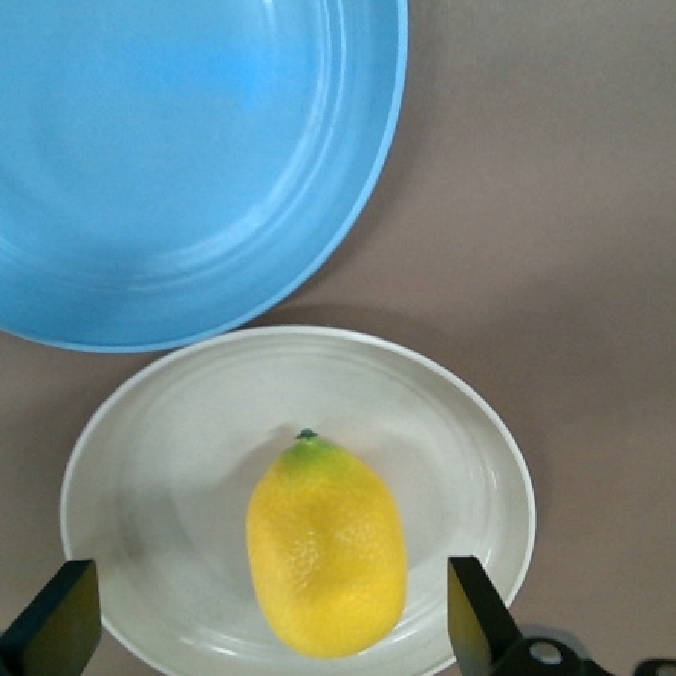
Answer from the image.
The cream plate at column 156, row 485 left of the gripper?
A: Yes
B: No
A
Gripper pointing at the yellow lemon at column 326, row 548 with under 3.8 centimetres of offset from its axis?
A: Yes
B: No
A
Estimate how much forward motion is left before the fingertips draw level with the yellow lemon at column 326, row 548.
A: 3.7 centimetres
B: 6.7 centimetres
A
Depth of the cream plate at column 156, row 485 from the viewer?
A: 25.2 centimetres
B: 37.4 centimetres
A
